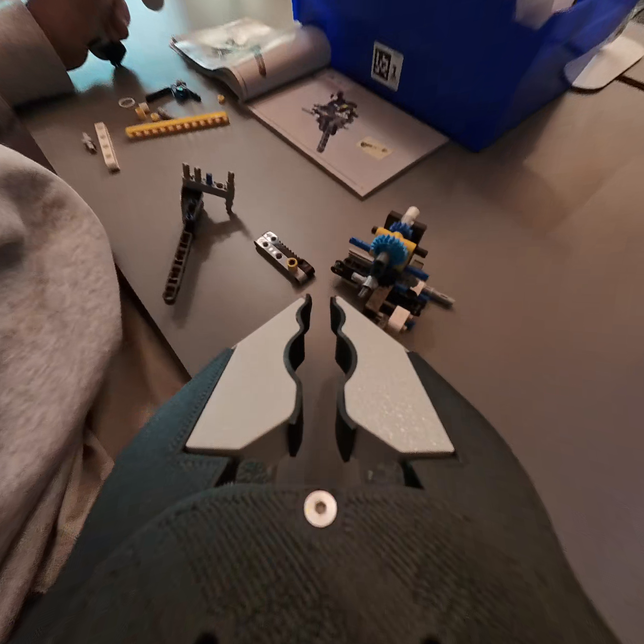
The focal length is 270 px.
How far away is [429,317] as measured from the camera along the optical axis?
0.644 ft

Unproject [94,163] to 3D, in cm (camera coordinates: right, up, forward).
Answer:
(-22.0, 15.4, 26.2)

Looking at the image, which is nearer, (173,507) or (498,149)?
(173,507)

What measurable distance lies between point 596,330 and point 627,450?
0.078 m

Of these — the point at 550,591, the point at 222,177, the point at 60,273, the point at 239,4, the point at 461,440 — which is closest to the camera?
the point at 550,591

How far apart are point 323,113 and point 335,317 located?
28.1 cm

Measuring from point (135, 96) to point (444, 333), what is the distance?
41.9cm

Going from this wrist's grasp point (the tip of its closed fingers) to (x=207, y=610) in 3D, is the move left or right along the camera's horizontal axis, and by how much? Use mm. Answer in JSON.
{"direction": "left", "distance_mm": 17}

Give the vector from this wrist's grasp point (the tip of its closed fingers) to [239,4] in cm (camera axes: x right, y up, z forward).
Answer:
(-12.6, 47.1, 26.1)

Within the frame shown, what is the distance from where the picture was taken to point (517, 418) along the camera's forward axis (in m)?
0.167

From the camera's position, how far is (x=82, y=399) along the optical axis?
6.39 inches

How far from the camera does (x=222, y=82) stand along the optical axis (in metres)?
0.326

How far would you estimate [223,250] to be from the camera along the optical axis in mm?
220

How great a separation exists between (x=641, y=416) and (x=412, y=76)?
0.338 m

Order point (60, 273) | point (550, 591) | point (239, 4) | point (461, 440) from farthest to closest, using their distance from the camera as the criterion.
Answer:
1. point (239, 4)
2. point (60, 273)
3. point (461, 440)
4. point (550, 591)

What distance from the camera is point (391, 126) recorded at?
28.5 centimetres

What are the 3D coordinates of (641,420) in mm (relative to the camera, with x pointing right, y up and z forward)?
(197, -61, 167)

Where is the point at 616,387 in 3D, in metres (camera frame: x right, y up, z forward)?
(0.191, -0.042, 0.175)

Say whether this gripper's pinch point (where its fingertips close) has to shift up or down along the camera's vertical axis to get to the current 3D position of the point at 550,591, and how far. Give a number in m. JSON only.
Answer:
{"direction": "down", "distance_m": 0.057}

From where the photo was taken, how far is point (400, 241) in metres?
0.149

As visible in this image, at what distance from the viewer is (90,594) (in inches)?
1.61

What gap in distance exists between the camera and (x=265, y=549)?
0.045m

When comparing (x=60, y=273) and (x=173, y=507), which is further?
(x=60, y=273)

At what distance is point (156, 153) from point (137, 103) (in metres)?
0.098

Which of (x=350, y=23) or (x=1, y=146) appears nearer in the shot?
(x=1, y=146)

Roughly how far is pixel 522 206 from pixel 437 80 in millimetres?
143

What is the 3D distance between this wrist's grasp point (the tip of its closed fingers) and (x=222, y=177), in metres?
0.186
